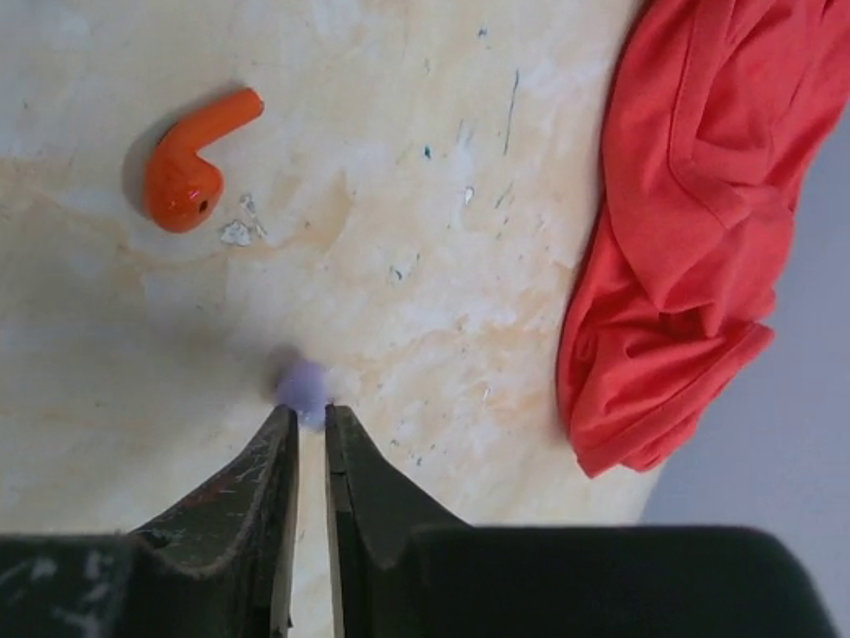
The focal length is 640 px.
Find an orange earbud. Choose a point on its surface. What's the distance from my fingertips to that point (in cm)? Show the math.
Where the fingertips would meet: pixel (313, 418), depth ≈ 14.9 cm
Orange earbud: pixel (183, 185), depth ≈ 11.7 cm
Forward = object depth - fingertip depth = 11.7 - 14.9 = -3.2 cm
Right of the fingertips ≈ -2.3 cm
Down from the fingertips ≈ -4.7 cm
Distance = sqrt(forward^2 + right^2 + down^2) = sqrt((-3.2)^2 + (-2.3)^2 + (-4.7)^2) = 6.1 cm
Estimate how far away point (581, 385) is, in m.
0.28
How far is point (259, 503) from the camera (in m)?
0.09
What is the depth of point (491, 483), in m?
0.28
